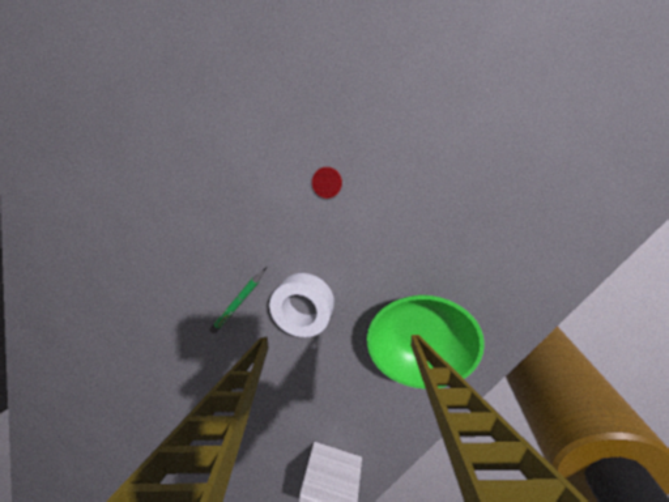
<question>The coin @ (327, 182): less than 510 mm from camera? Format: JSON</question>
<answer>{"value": true}</answer>
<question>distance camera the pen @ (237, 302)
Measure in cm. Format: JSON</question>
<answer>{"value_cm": 27}</answer>
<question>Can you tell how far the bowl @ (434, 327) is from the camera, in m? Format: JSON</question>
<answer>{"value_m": 0.24}</answer>
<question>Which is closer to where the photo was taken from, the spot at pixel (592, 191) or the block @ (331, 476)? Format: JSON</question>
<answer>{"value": "spot at pixel (592, 191)"}</answer>
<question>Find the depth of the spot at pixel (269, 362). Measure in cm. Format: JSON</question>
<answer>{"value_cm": 30}</answer>
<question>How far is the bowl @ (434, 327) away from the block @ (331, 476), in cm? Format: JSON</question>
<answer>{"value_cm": 20}</answer>
